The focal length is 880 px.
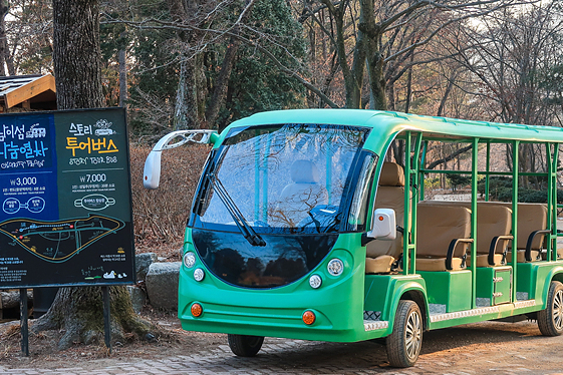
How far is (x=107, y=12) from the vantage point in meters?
27.2

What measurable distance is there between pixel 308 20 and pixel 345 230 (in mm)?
31791

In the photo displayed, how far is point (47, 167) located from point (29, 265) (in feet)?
3.20

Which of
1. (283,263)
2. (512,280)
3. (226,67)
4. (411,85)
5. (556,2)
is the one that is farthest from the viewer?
(411,85)

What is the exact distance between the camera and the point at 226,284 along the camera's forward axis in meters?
8.01

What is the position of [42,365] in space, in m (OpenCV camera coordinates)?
(-2.27, 1.70, 8.43)

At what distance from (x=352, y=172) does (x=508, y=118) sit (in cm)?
2673

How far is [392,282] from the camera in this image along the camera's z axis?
8012mm

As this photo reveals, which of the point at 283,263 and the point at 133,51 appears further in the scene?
the point at 133,51

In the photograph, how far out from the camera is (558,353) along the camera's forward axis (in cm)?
935

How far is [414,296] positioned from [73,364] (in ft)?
10.9

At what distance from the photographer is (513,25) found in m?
30.8

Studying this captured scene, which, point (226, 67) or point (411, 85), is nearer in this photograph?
point (226, 67)

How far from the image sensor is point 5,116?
8.89 m

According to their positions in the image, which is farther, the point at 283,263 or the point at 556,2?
the point at 556,2

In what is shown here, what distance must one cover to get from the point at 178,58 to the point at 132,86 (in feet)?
52.1

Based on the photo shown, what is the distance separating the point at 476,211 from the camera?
9.53 m

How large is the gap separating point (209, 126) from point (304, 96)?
15.5 ft

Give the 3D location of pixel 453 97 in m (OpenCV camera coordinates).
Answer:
(10.00, -5.23, 51.17)

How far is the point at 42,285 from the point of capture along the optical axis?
8.68 m

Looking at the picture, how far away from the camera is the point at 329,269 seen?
7661 mm

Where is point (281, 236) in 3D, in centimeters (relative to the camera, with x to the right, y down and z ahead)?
(0, 43, 788)

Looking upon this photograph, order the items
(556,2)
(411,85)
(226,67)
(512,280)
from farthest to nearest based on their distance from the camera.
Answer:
(411,85) > (226,67) > (556,2) > (512,280)
